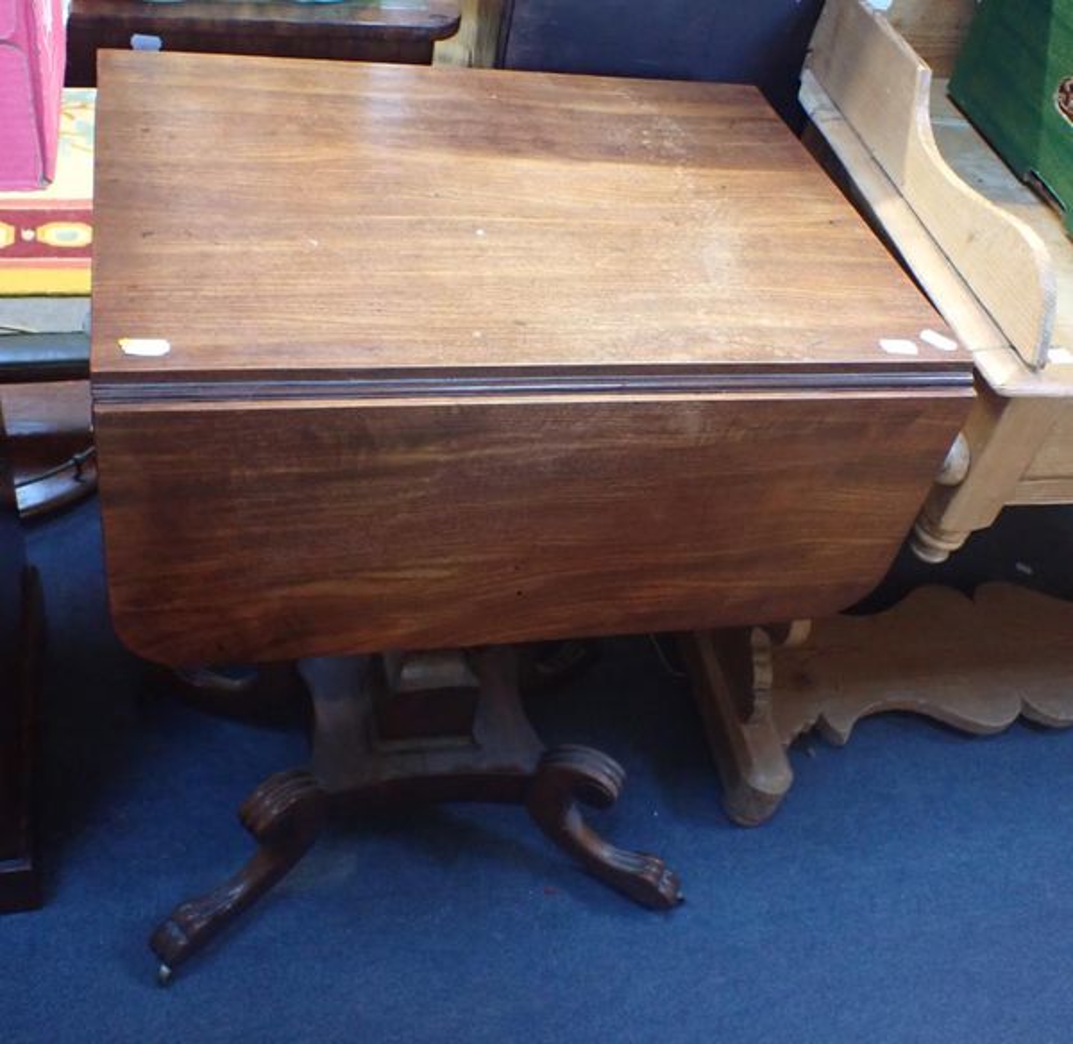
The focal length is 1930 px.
need width of the mahogany work table at (x=480, y=403)
Answer:
about 0.8m
Let me know the length of the table top at (x=473, y=231).
Answer:
about 0.7m
camera to the scrolled carved foot at (x=276, y=855) distance pls
Answer:
about 2.0m
